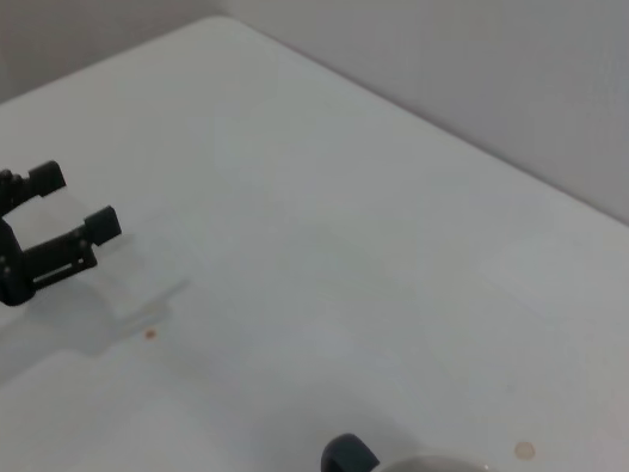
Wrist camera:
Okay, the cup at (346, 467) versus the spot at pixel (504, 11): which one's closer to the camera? cup at (346, 467)
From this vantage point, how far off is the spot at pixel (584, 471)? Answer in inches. 15.5
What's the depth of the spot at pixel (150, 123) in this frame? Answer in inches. 25.7
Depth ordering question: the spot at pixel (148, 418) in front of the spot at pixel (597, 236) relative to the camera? Yep.
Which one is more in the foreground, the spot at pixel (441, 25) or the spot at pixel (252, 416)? spot at pixel (252, 416)
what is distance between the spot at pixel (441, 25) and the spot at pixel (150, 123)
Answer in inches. 10.5
